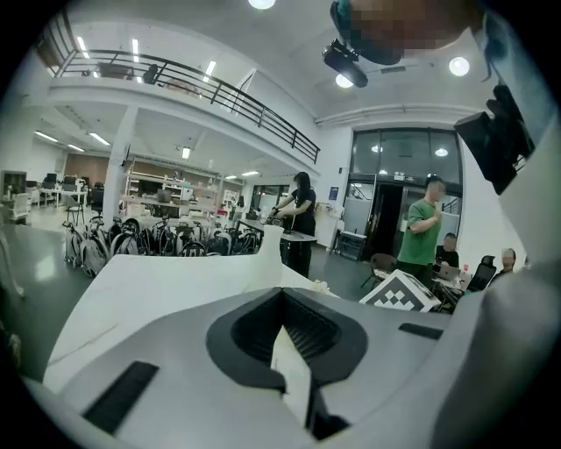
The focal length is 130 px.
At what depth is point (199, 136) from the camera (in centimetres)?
266.4

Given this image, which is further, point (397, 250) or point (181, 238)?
point (397, 250)

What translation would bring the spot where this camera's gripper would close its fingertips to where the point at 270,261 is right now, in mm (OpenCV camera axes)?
(-35, 53, 255)

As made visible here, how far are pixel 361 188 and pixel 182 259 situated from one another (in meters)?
4.592

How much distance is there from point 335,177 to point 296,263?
333.2cm

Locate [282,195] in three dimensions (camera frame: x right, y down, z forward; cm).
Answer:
(11.7, -128.6, 572.9)

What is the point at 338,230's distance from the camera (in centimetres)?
389.6

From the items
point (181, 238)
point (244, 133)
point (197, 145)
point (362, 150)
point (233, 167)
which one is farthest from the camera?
point (233, 167)

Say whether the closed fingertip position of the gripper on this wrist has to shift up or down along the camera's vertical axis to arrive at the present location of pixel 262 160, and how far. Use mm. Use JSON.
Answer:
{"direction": "up", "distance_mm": 2006}

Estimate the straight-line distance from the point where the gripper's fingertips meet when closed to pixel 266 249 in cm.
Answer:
26.8

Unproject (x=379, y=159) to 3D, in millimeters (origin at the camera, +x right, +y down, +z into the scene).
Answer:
(3113, -2034, 3304)

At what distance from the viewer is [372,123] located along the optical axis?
10.046 feet

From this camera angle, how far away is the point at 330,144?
13.656 feet

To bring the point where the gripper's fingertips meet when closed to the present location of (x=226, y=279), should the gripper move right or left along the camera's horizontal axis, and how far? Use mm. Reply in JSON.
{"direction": "left", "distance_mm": 192}

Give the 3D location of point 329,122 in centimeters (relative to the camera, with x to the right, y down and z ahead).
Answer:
(175.9, -366.1, 389.5)

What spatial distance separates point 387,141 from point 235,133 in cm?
444.1

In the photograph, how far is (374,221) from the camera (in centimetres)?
346.6

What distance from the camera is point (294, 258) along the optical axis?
2.147 metres

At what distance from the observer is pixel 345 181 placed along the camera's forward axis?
3881mm

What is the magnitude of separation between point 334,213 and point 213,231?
3440 millimetres

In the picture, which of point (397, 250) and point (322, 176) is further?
point (322, 176)

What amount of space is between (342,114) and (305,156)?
1920 mm

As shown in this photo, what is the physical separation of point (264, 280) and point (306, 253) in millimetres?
1617

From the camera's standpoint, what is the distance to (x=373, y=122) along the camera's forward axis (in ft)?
9.928

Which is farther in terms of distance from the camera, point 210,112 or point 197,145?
point 197,145

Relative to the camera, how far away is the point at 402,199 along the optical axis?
2.839 m

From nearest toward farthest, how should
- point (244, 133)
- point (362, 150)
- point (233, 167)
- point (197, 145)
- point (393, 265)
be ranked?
point (393, 265), point (244, 133), point (197, 145), point (362, 150), point (233, 167)
